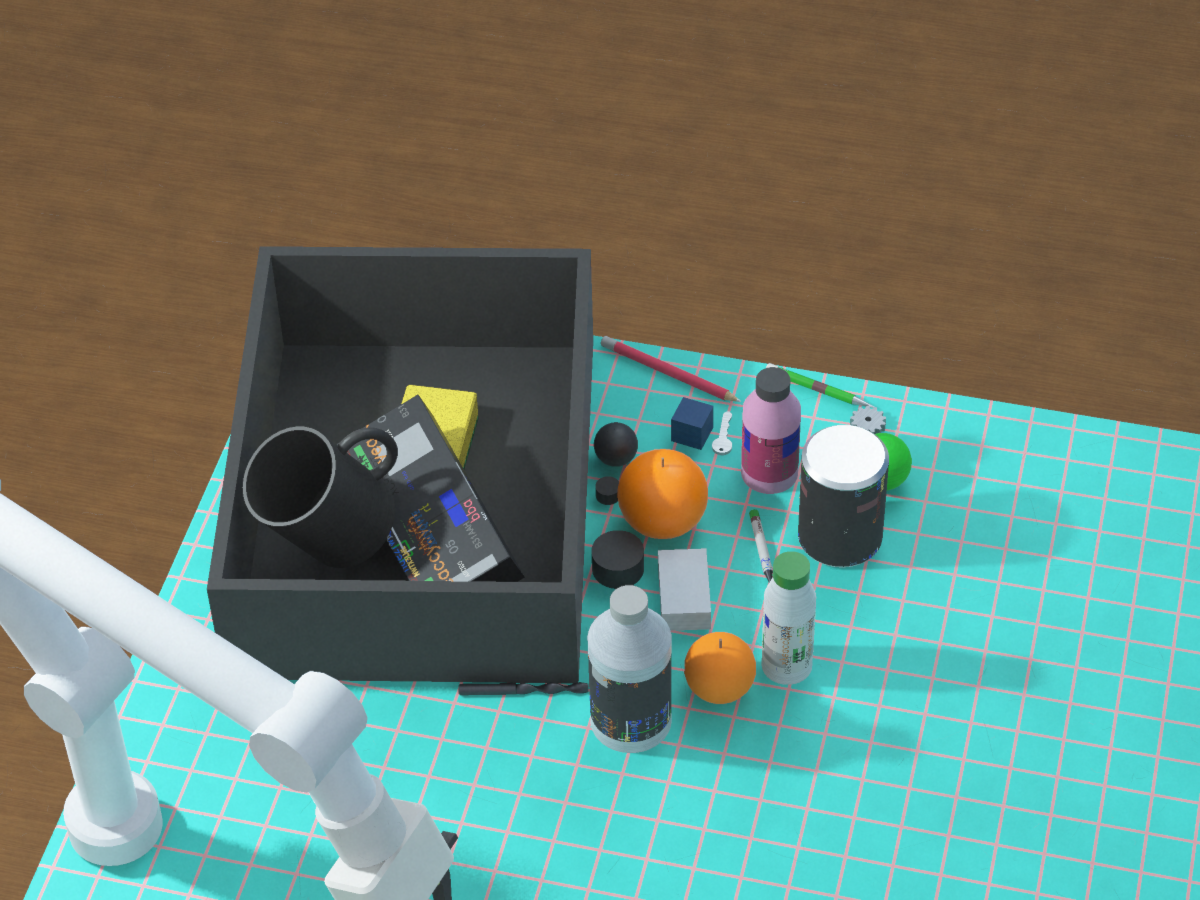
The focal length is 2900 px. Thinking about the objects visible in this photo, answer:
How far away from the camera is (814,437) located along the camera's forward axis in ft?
8.10

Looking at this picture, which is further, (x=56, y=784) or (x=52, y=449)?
(x=52, y=449)

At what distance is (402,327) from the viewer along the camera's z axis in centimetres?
268.1

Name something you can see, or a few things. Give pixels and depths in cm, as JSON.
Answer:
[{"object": "box", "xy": [435, 504], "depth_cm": 247.0}, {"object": "cube", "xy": [692, 423], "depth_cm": 259.2}]

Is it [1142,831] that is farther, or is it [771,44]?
[771,44]

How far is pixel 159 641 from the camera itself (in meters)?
2.04

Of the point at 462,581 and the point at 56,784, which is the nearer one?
the point at 462,581

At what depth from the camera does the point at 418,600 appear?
7.744ft

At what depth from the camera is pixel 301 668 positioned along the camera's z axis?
243.3 cm

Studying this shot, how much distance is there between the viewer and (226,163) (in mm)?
3847

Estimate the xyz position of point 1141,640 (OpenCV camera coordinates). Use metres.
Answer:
(0.459, 0.161, 2.456)

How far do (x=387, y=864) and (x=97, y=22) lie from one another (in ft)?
7.32

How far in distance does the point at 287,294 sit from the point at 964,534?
2.142ft

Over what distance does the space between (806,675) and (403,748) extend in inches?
13.49

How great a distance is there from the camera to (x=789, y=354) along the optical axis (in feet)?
11.79

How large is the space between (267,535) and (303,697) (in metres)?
0.55

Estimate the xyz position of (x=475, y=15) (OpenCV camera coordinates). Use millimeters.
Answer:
(-174, -606, 4041)

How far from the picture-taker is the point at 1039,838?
232.4 cm
